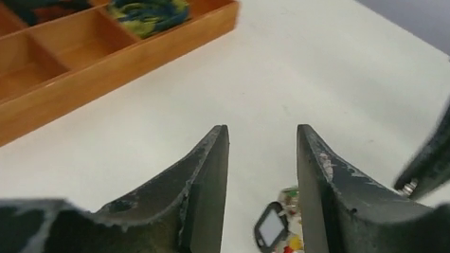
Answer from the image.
Should the end effector go left or right so it's aligned with the tray seen at x=25, y=76?
Left

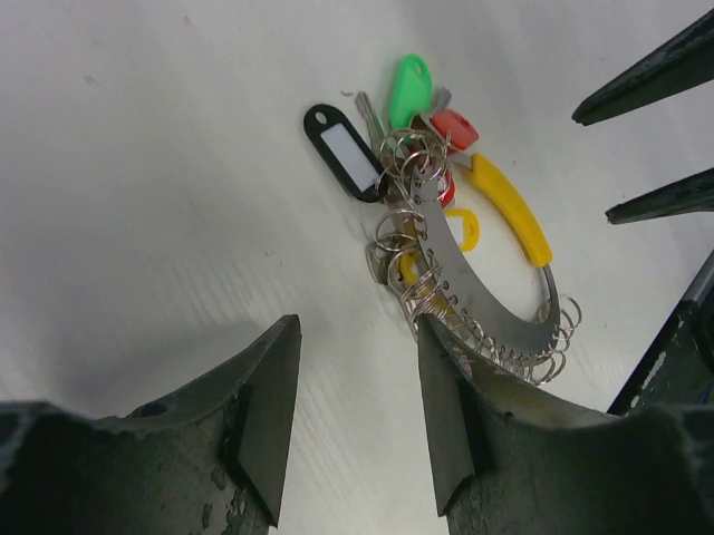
Should the end effector go left or right so it's aligned with the yellow segment seen at x=492, y=183?
Right

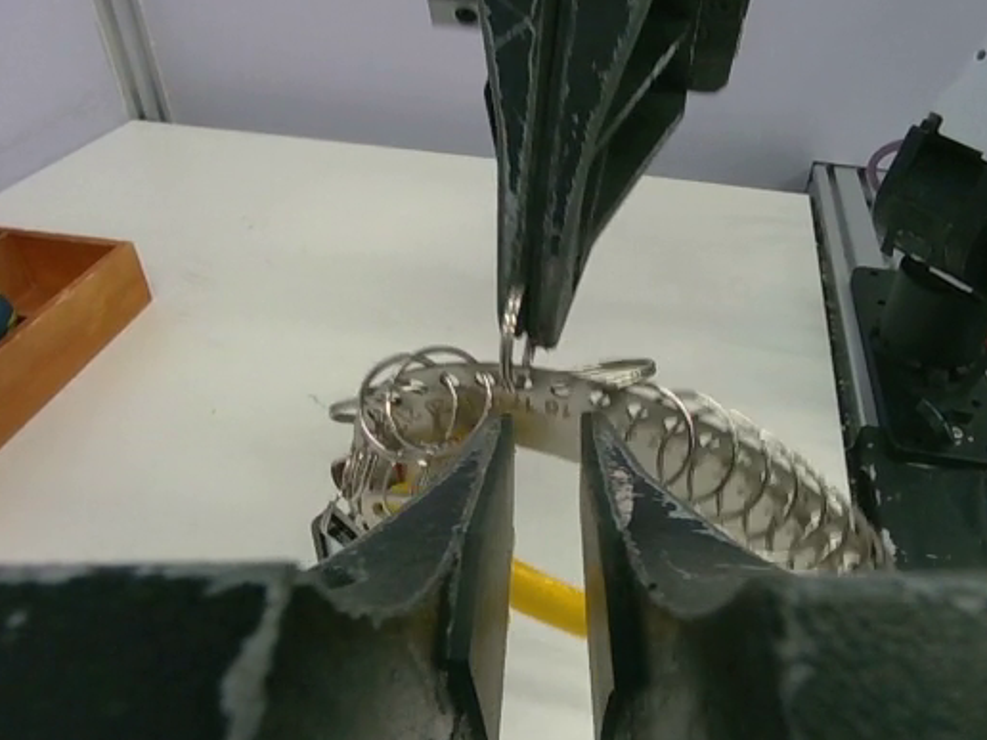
Should the end effector go left or right so it's aligned with the tray seen at x=75, y=289?
Left

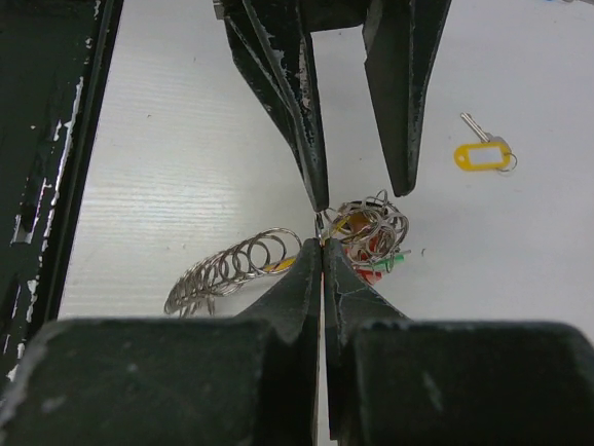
Should the end effector go left or right so it's aligned with the yellow tag seen at x=491, y=155?
Right

